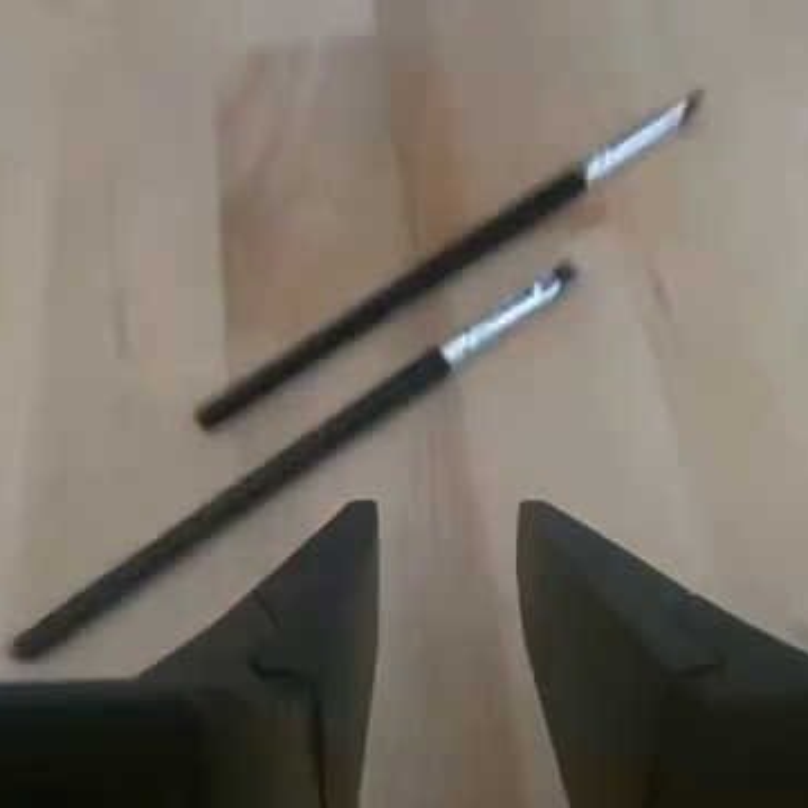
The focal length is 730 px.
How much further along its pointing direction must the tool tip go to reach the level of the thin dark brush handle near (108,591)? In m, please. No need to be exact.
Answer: Approx. 0.03 m
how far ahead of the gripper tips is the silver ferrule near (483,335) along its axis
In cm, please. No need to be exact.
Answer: Approx. 6 cm
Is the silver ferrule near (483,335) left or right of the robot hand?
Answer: Right
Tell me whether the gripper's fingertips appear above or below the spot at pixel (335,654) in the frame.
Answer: Above
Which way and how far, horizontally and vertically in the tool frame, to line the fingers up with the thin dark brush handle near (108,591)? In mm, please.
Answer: Left by 65 mm and down by 29 mm
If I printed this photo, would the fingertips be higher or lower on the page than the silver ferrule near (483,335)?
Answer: Lower
